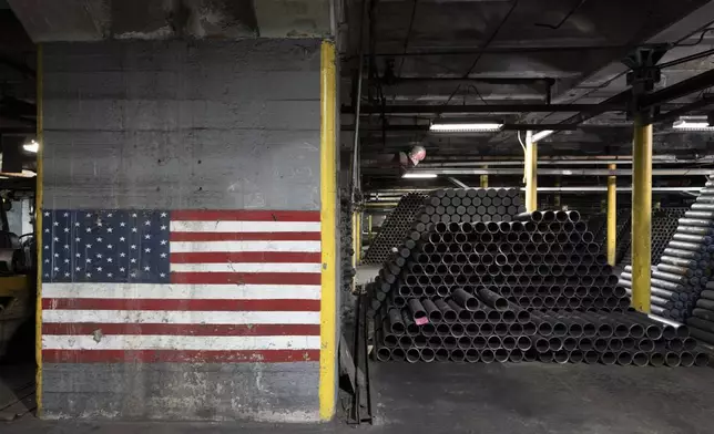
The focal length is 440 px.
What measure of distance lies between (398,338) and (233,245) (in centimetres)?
295

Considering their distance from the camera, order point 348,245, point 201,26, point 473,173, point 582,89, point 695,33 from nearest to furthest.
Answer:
point 201,26
point 695,33
point 582,89
point 348,245
point 473,173

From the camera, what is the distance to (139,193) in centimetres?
400

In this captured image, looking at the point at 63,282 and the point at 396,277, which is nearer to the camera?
the point at 63,282

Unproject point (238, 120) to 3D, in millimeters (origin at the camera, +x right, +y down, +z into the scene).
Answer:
(-1058, -869, 3973)

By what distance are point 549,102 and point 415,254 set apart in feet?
11.6

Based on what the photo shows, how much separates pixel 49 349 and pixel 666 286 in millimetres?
9315

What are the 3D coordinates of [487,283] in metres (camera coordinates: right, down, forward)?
(2.01, 1.04, 6.85)

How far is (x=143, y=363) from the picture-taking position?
3941mm

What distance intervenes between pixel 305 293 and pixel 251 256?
23.2 inches

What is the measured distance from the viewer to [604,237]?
21609mm

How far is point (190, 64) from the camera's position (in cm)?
398

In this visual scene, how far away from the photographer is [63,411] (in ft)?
12.9

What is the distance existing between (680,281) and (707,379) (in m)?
3.10

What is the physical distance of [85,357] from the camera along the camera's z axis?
13.0 ft

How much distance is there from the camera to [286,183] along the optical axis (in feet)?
13.0

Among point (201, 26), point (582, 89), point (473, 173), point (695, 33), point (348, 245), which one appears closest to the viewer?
point (201, 26)

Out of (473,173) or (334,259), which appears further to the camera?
(473,173)

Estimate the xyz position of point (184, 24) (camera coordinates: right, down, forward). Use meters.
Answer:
(-1.53, -1.71, 3.93)

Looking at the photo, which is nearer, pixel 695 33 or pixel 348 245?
pixel 695 33

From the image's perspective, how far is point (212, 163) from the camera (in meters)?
3.99

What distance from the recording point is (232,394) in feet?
12.9

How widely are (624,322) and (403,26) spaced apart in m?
4.95
